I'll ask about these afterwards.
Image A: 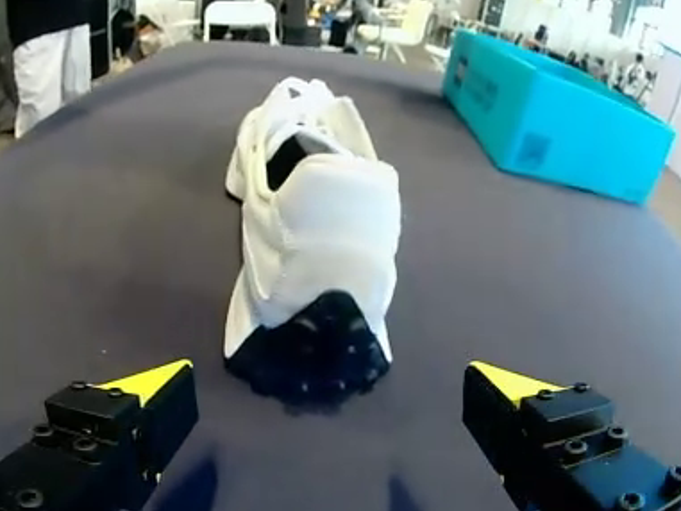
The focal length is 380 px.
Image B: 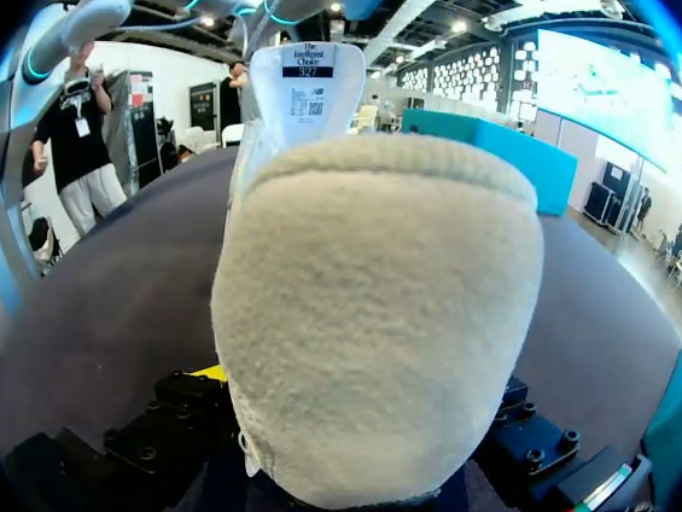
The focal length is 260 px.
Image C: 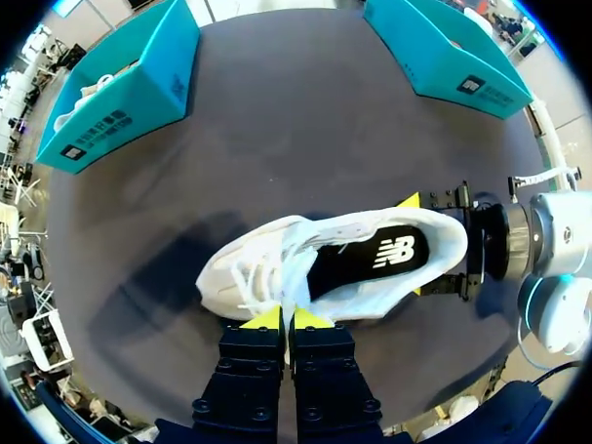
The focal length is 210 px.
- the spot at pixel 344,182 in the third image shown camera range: 0.26 m
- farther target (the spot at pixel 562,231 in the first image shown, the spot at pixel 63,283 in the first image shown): the spot at pixel 562,231 in the first image shown
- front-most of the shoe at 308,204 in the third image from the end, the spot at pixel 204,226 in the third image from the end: the shoe at 308,204 in the third image from the end
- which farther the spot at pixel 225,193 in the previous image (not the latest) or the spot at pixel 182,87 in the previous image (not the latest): the spot at pixel 182,87 in the previous image (not the latest)
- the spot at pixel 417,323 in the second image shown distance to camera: 0.04 m
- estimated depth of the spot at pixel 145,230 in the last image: 0.26 m
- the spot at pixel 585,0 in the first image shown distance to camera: 4.31 m
